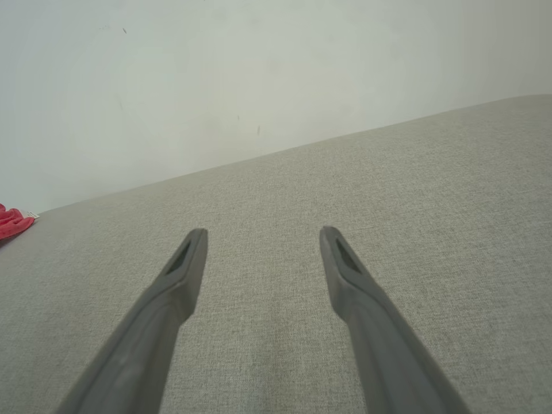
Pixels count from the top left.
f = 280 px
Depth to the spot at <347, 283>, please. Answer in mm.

83 mm

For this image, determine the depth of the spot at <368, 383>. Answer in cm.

6.4 cm

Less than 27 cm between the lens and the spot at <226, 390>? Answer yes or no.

Yes

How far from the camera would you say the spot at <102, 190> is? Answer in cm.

72.4 cm

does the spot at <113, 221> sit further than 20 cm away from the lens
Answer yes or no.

Yes

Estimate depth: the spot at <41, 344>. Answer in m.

0.228 m

